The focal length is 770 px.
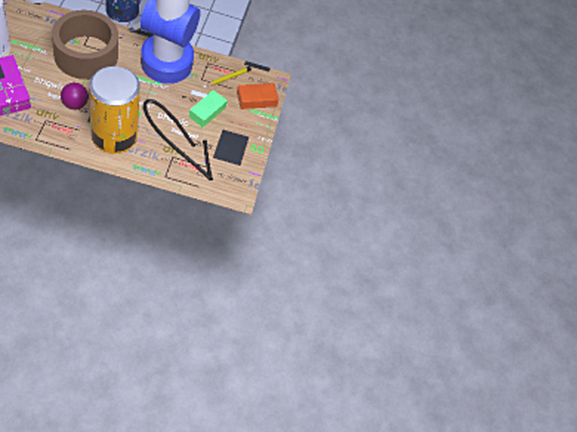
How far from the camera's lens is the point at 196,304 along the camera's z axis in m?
1.66

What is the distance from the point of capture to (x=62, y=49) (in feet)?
3.64

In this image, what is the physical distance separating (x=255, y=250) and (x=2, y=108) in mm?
785

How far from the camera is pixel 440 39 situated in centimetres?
220.5

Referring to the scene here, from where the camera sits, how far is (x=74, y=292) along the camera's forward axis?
63.89 inches

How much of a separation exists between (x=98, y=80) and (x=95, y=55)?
0.428 feet

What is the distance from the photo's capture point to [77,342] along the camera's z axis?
157.2 centimetres

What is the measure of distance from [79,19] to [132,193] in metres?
0.66

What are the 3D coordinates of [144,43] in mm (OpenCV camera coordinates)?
(-221, -263, 1164)

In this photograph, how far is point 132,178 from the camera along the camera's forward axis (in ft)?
3.55

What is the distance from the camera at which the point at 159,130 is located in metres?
1.12

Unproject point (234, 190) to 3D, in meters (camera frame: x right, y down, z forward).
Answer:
(-0.077, -0.037, 1.104)

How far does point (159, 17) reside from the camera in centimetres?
107.8

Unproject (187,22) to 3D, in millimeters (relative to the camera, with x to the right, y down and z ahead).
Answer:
(-143, -272, 1075)

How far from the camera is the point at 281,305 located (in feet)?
5.57
